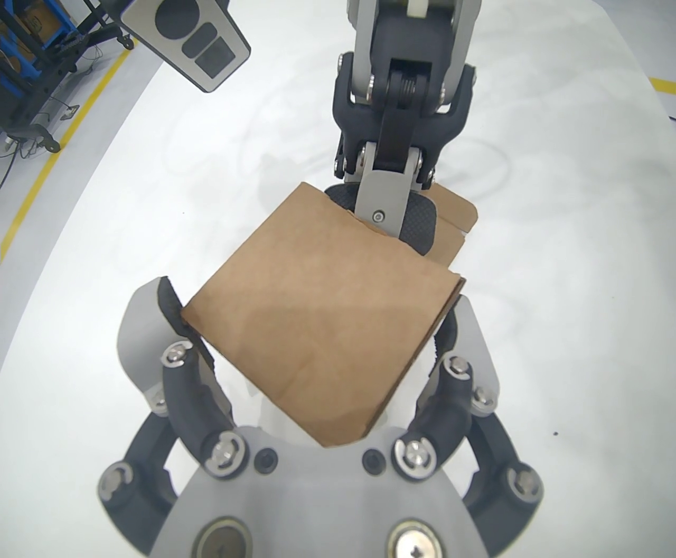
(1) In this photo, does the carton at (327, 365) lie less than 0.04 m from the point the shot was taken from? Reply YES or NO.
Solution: NO
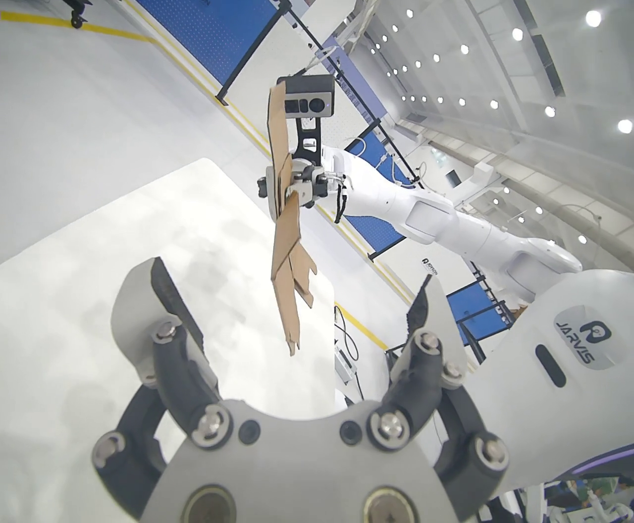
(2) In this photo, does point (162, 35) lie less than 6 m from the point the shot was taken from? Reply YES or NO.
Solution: YES
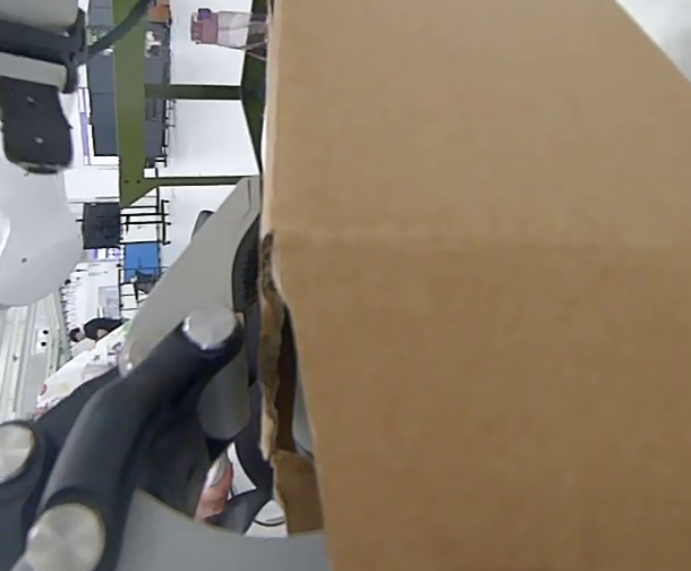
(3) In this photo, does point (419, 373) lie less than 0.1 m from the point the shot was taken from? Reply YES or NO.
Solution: YES
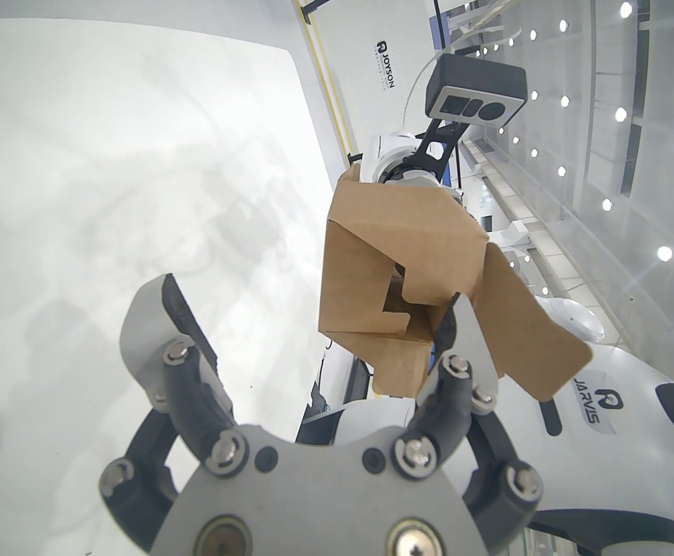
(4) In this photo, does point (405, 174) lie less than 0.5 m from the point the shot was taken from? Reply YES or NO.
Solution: YES
